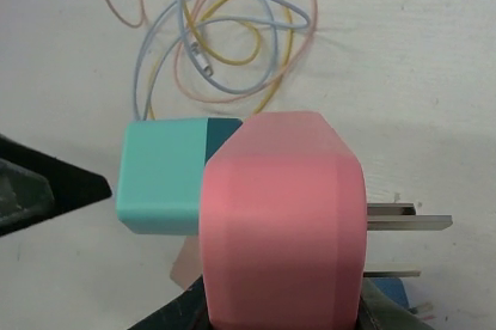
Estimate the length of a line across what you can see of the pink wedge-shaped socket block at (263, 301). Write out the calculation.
Physical size ≈ 2.9 cm
Endpoints: (207, 301), (359, 301)
Size in pixels = 359 − 207 = 152 px
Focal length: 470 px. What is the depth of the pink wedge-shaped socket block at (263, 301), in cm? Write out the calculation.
Distance from the camera = focal length × physical size / size in pixels = 470 × 2.9 / 152 = 9.0 cm
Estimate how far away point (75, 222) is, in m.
0.449
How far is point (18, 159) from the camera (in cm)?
26.9
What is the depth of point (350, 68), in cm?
32.9
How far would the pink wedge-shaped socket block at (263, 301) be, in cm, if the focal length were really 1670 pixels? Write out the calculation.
Distance from the camera = focal length × physical size / size in pixels = 1670 × 2.9 / 152 = 31.9 cm
